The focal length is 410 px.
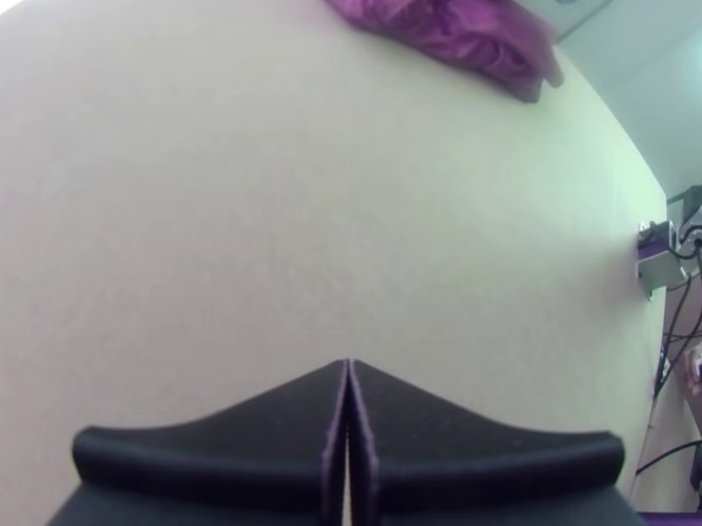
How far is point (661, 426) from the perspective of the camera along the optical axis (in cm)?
39.3

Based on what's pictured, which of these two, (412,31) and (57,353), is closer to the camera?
(57,353)

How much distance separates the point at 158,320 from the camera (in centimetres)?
19.2

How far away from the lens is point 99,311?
178 mm

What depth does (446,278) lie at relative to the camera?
283 millimetres

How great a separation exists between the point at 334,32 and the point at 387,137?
0.112 metres

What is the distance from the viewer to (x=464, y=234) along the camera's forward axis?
0.305 m

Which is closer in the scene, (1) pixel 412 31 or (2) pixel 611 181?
(1) pixel 412 31

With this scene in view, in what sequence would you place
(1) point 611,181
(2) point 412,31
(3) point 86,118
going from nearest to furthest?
1. (3) point 86,118
2. (2) point 412,31
3. (1) point 611,181

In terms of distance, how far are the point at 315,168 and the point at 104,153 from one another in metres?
0.135

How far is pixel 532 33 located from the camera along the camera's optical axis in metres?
0.378

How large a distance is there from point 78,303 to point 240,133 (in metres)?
0.142

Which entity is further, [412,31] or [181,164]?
[412,31]

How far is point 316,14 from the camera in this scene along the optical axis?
31.0 centimetres

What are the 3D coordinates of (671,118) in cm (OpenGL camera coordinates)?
(140.5, 63.3, -128.5)

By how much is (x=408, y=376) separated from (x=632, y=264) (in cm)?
39.2

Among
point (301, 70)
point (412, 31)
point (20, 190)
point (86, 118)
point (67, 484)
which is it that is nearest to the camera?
point (67, 484)

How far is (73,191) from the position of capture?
186mm

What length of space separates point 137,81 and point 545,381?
38.1cm

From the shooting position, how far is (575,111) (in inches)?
19.26

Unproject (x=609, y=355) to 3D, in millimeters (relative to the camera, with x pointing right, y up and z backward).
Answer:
(274, -97, -361)

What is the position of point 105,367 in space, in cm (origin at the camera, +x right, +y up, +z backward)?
(-12.2, -5.2, -17.2)

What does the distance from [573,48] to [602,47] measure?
133 millimetres
